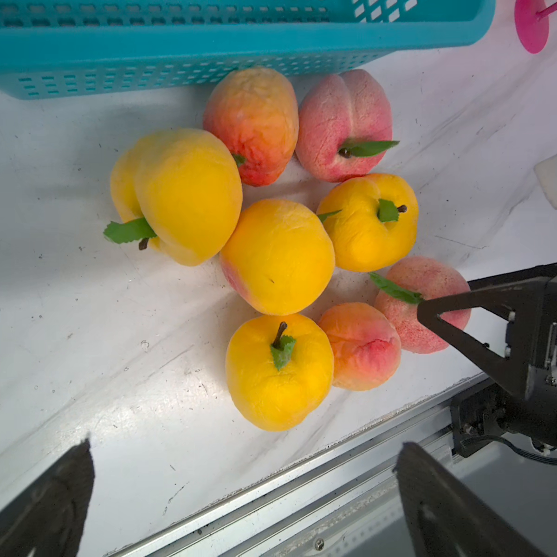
[request] To get the tool pointing straight at the turquoise basket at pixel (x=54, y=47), which way do I go and by how much? Reply in plain English.
[reply] Aiming the tool tip at the turquoise basket without moving forward requires 2.6 inches left and 4.2 inches up.
[request] Would the gripper still be short of the blushed peach at pixel (x=363, y=337) after advancing 3 inches in the direction it points?
[reply] yes
[request] Along the gripper's forward direction, how far do the fingertips have left to the turquoise basket? Reply in plain English.
[reply] The turquoise basket lies ahead of the gripper tips, along the gripper axis, by 3.0 inches.
[request] What's the sideways correction so the jaws line up with the blushed peach at pixel (x=363, y=337)? Reply in plain English.
[reply] The horizontal offset in the image from the tool tip to the blushed peach at pixel (x=363, y=337) is 3.8 inches right.
